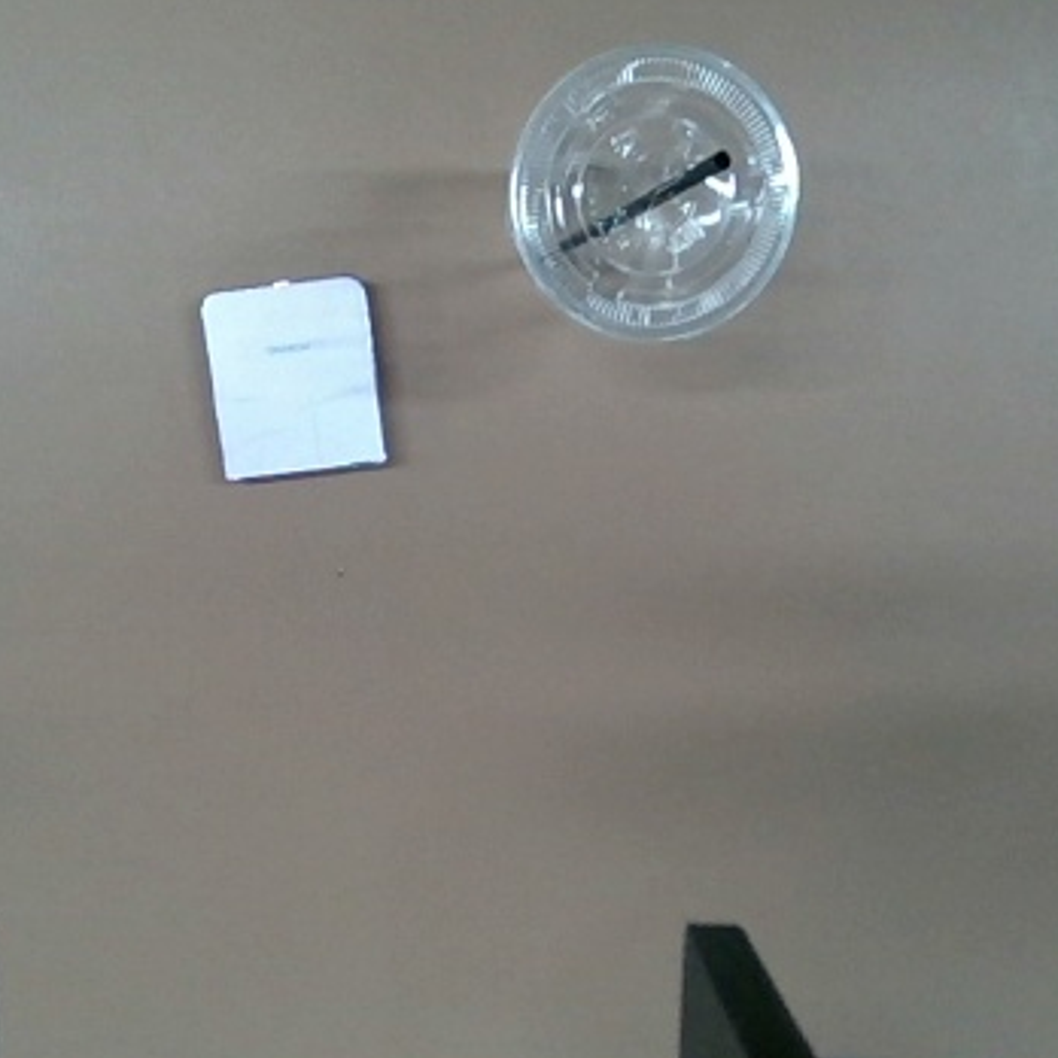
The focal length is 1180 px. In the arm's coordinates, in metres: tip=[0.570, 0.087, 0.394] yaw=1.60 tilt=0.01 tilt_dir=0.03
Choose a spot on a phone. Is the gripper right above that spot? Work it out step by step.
Phone: at (299, 384)
Spot straight below the gripper: (396, 548)
Offset right in the image ≈ -0.043 m
Offset up in the image ≈ 0.077 m
Image right, in the arm's axes = (cos(yaw), sin(yaw)) = (cos(1.60), sin(1.60)) = (-0.029, 1.000)
Image up, in the arm's axes = (-sin(yaw), cos(yaw)) = (-1.000, -0.029)
Move = offset right × image right + offset up × image up = -0.043 × (-0.029, 1.000) + 0.077 × (-1.000, -0.029) = (-0.076, -0.045) m
Goal = tip + move = (0.570, 0.087) + (-0.076, -0.045) = (0.494, 0.042) m
Length of the move = √((-0.076)² + (-0.045)²) = 0.088 m
Lined up (within 0.02 m)? 0.088 ≥ 0.02, so no
